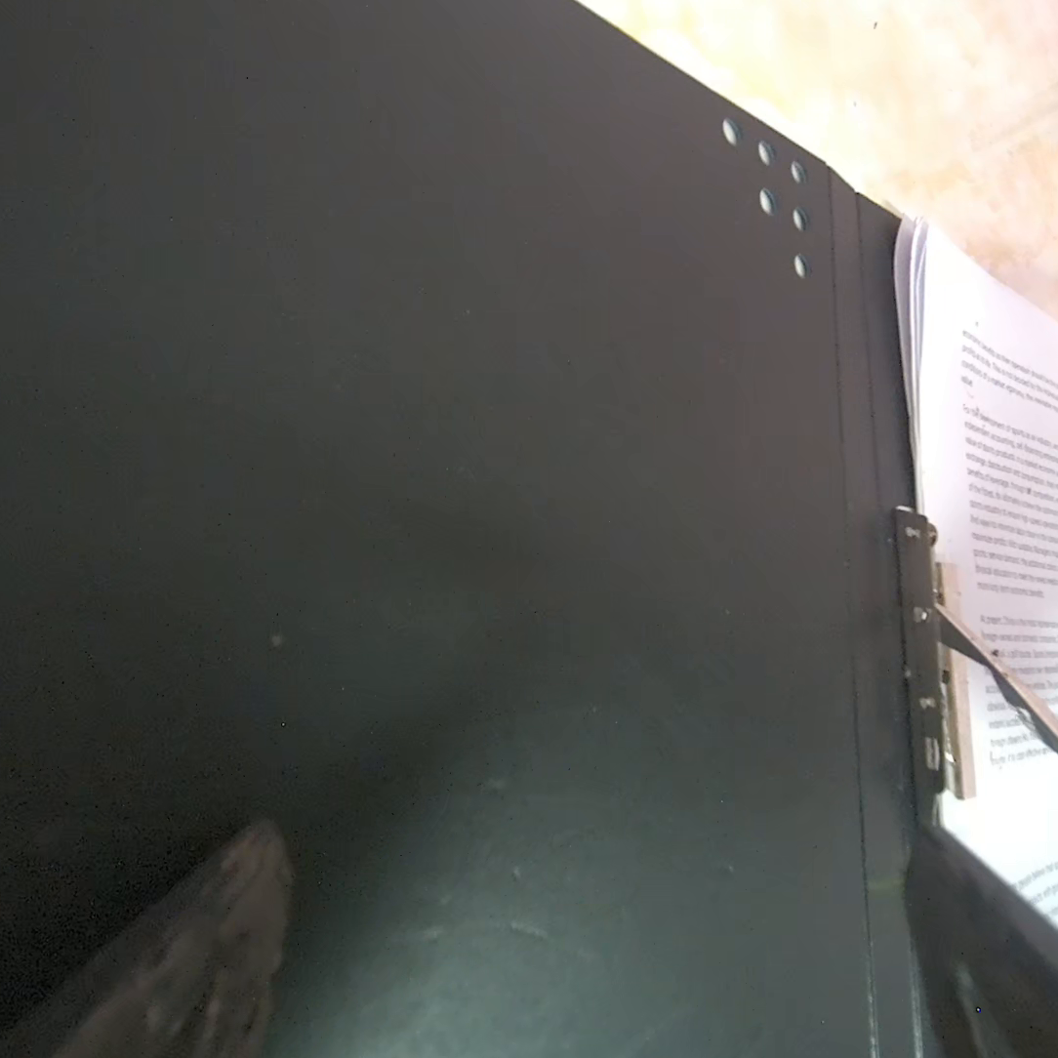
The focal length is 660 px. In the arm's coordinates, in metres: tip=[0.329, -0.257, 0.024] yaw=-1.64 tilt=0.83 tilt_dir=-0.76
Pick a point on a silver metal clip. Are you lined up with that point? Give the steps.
Silver metal clip: pixel (934, 653)
Spot straight below the gripper: (490, 813)
Offset right in the picture ~ 0.156 m
Offset up in the picture ~ 0.018 m
Picture right, in the arm's axes = (cos(yaw), sin(yaw)) = (cos(-1.64), sin(-1.64)) = (-0.069, -0.998)
Picture up, in the arm's axes = (-sin(yaw), cos(yaw)) = (0.998, -0.069)
Move = offset right * picture right + offset up * picture up = 0.156 * (-0.069, -0.998) + 0.018 * (0.998, -0.069) = (0.007, -0.157) m
New position = tip + move = (0.329, -0.257) + (0.007, -0.157) = (0.336, -0.414) m
Distance to move = sqrt(0.007**2 + (-0.157)**2) = 0.157 m
Lined up (within 0.02 m)? 0.157 >= 0.02, so no
